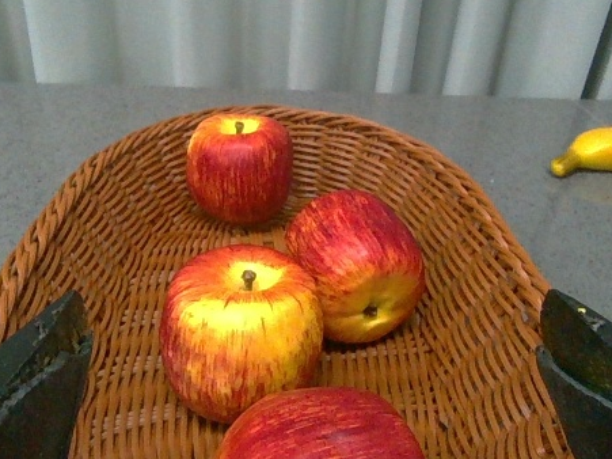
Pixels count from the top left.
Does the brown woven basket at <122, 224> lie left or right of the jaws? Left
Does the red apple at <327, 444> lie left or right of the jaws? Right
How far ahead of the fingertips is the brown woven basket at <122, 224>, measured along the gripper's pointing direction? Roughly 19.8 centimeters
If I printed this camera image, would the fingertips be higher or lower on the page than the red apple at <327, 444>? Higher
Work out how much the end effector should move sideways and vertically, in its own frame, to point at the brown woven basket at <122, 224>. Left: 9.0 centimeters / down: 11.8 centimeters
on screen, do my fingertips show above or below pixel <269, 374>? Above
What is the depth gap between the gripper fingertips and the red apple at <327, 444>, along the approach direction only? Roughly 2.0 centimeters
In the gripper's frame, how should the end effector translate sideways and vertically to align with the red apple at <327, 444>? Right: 1.2 centimeters / down: 7.4 centimeters
